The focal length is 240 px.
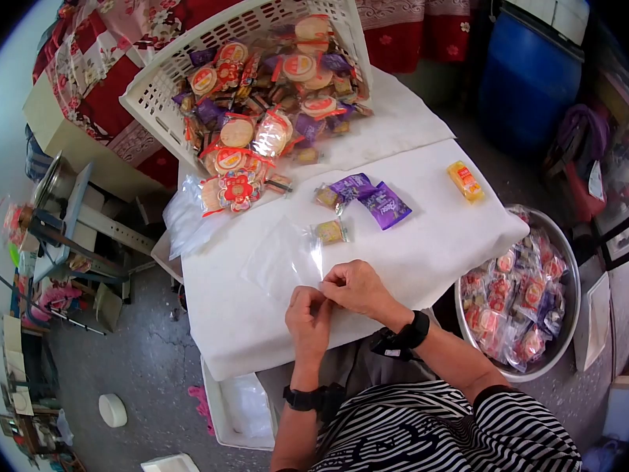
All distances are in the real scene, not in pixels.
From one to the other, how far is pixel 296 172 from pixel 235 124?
19.2 centimetres

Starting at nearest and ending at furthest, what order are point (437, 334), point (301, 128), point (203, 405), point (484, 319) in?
1. point (437, 334)
2. point (301, 128)
3. point (484, 319)
4. point (203, 405)

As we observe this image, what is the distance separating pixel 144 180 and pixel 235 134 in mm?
657

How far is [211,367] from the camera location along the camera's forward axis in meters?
0.41

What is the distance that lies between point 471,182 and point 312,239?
324mm

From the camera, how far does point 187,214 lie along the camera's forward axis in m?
0.55

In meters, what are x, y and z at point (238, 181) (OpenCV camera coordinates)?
(-0.167, -0.122, 0.506)

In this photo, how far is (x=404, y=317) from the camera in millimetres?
300

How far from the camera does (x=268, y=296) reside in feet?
1.41

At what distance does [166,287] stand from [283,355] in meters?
0.90

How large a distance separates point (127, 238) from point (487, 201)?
1.14m

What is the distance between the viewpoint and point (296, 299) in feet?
1.20

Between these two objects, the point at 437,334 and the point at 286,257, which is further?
the point at 286,257

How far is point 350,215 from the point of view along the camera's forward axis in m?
0.44

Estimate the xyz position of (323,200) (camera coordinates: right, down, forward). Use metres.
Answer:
(0.017, -0.067, 0.458)

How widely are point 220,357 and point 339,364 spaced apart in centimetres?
25.0

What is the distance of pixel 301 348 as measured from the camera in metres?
0.34

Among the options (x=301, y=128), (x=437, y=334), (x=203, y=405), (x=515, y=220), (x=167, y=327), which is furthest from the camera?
(x=167, y=327)

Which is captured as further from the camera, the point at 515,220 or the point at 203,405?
the point at 203,405

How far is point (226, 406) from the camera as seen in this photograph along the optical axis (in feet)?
2.04

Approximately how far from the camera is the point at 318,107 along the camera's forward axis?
1.567 ft

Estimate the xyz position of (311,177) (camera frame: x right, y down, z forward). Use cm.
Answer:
(-0.6, -12.1, 49.2)

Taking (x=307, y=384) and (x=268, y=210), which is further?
(x=268, y=210)
